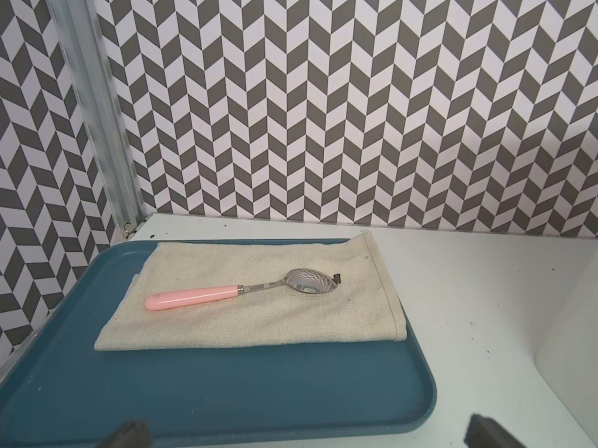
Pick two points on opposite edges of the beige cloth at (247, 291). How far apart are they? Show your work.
Actual span ≈ 26.4 cm
Opposite edges: (124, 297), (393, 285)
Span in the image = √((393 − 124)² + (297 − 285)²) = 269 px
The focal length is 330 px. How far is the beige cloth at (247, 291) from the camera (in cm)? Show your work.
Distance = focal length × actual span / span in the image = 330 × 26.4 / 269 = 32.4 cm
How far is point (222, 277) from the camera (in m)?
0.347
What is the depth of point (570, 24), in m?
0.376
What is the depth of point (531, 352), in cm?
29.0
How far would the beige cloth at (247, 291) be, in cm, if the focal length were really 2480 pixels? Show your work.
Distance = focal length × actual span / span in the image = 2480 × 26.4 / 269 = 243.4 cm
